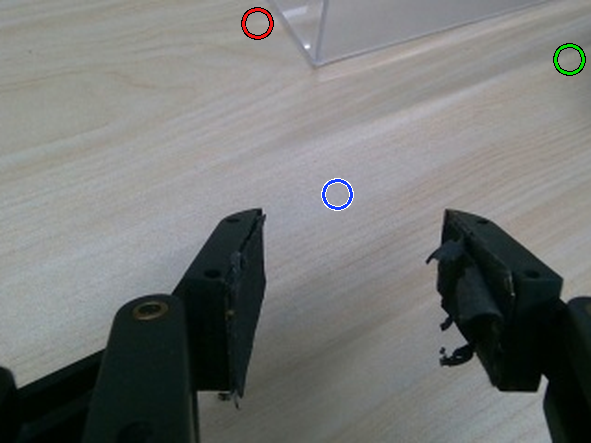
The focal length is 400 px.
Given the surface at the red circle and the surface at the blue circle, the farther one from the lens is the surface at the red circle.
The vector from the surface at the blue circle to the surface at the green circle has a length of 141 mm.
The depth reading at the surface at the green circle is 183 mm.
